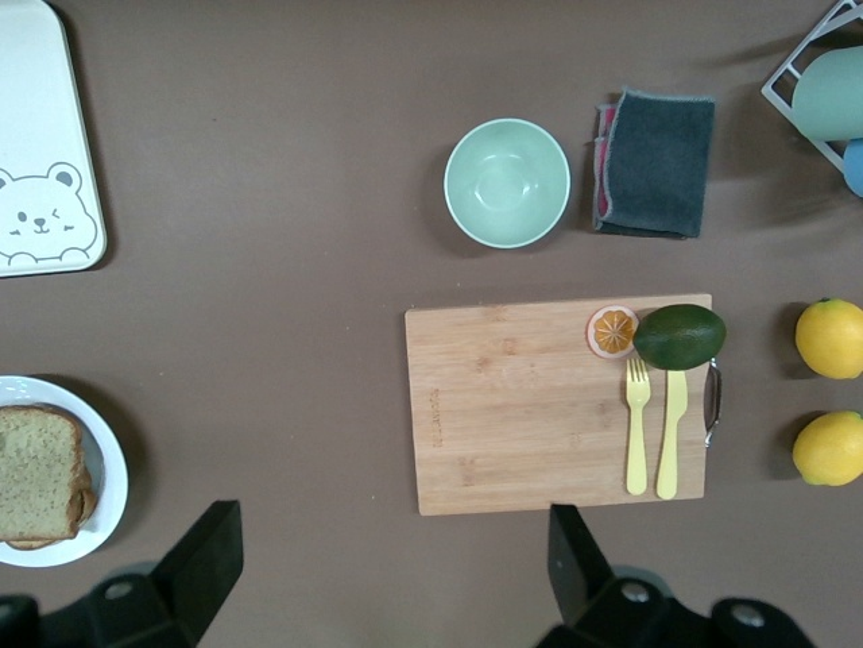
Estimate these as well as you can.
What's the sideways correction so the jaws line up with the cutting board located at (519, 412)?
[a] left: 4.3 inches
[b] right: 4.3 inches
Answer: b
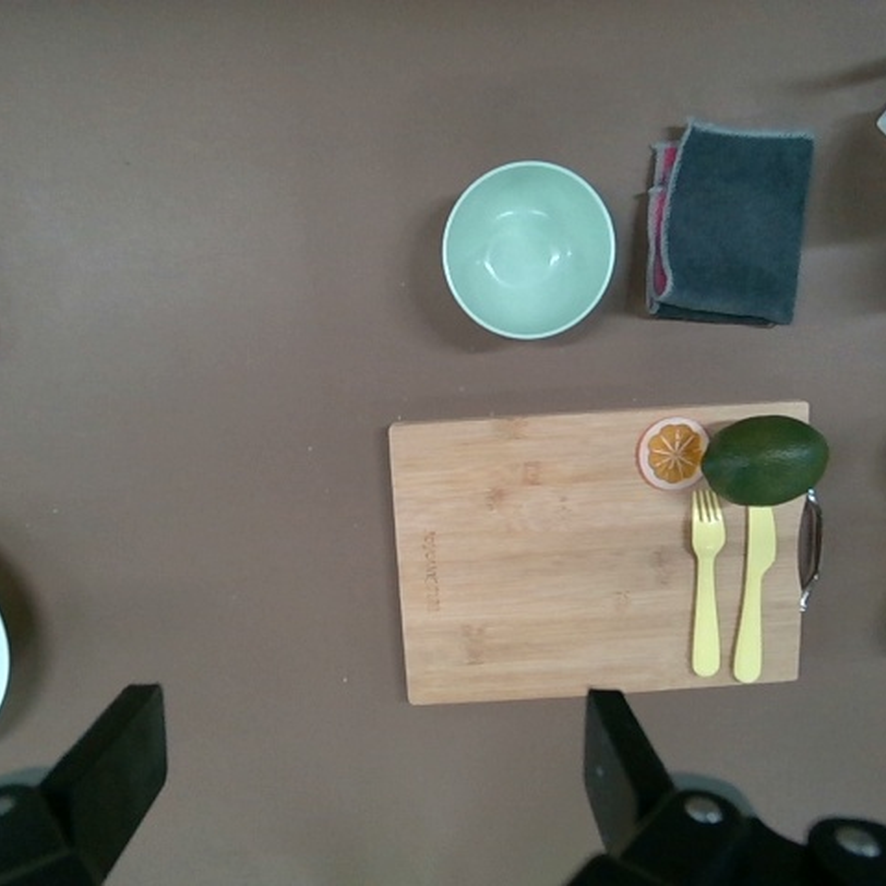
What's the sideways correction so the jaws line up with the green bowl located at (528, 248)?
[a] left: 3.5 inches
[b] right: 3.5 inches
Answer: b
